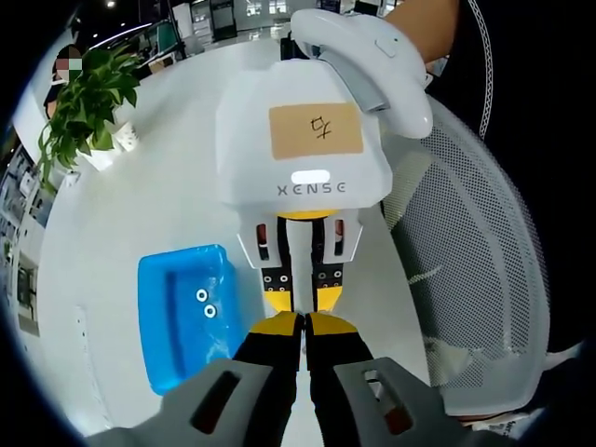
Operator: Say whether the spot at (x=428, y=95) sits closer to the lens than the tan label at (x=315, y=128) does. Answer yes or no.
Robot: no
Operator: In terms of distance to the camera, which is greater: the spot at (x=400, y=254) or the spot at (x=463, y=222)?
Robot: spot at (x=400, y=254)
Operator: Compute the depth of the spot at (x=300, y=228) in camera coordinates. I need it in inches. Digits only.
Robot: 10.0
